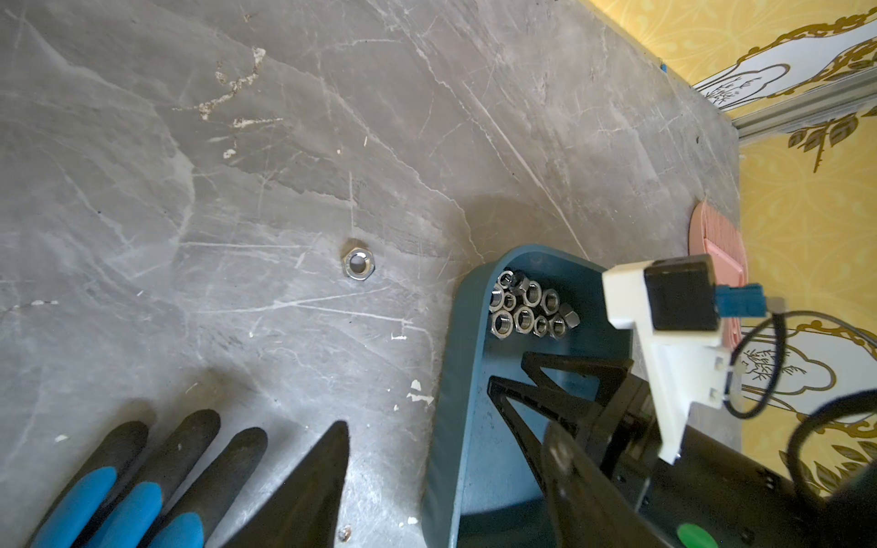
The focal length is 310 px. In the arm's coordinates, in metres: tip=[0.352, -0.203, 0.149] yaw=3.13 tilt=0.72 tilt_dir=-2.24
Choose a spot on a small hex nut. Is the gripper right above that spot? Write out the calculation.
Small hex nut: pixel (540, 324)
Spot straight below the gripper: (347, 355)
Error right in the picture: about 0.186 m
Error up in the picture: about 0.012 m
Picture right, in the arm's axes = (cos(yaw), sin(yaw)) = (cos(3.13), sin(3.13)) = (-1.000, 0.012)
Picture up, in the arm's axes = (-sin(yaw), cos(yaw)) = (-0.012, -1.000)
Move = error right * picture right + error up * picture up = 0.186 * (-1.000, 0.012) + 0.012 * (-0.012, -1.000) = (-0.186, -0.010) m
Goal = tip + move = (0.352, -0.203) + (-0.186, -0.010) = (0.166, -0.213) m
Length of the move = sqrt((-0.186)^2 + (-0.010)^2) = 0.186 m
Lined up (within 0.02 m)? 0.186 >= 0.02, so no
